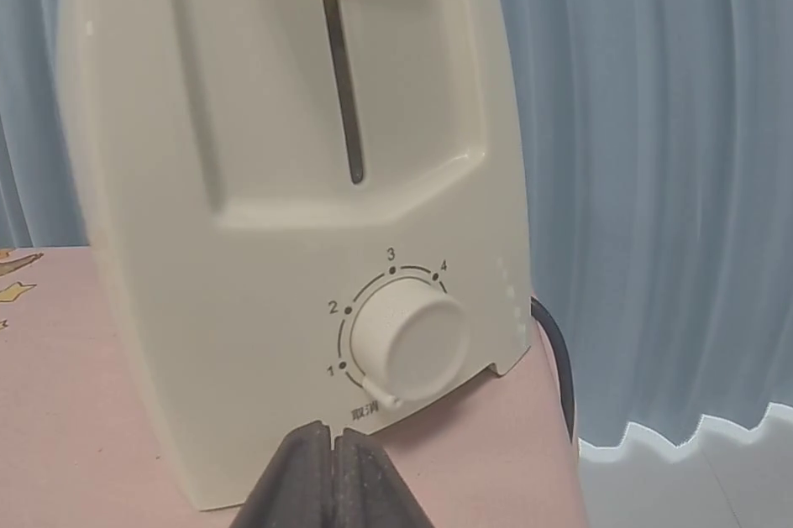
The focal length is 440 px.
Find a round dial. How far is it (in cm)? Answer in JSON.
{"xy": [412, 337], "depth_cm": 9.8}
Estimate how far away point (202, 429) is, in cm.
9.6
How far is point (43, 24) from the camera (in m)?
0.903
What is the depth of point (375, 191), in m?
0.105
